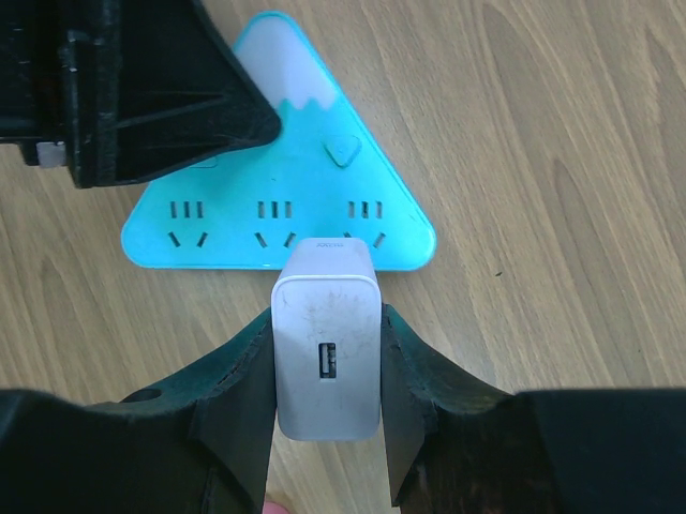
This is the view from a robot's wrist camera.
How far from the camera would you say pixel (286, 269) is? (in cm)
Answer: Its depth is about 12.8 centimetres.
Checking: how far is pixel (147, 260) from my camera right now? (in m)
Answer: 0.204 metres from the camera.
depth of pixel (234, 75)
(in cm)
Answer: Looks like 15.0 centimetres.
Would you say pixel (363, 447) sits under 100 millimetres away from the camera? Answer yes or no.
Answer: No.
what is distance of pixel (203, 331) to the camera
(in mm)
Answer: Estimated at 230 millimetres.
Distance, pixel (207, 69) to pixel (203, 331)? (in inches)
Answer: It comes to 5.5 inches.
